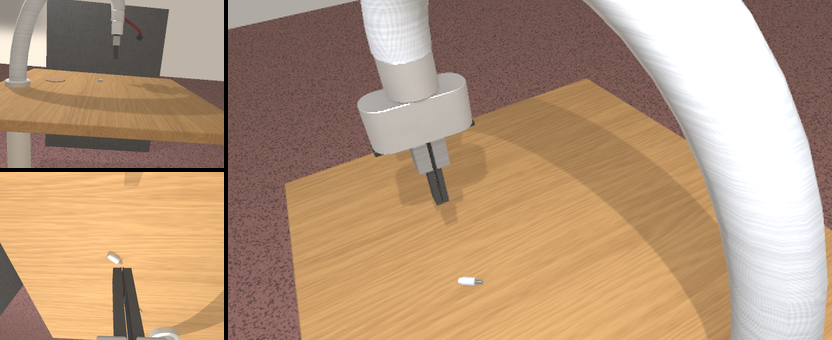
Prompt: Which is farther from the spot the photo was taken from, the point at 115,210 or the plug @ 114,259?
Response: the plug @ 114,259

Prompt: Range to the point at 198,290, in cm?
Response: approximately 32.1 centimeters

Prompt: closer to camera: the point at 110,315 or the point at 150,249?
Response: the point at 150,249

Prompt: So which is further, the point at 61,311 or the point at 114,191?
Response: the point at 61,311

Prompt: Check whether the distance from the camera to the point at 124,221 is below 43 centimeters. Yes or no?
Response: yes

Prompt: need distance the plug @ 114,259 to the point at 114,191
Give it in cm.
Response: approximately 11.9 centimeters

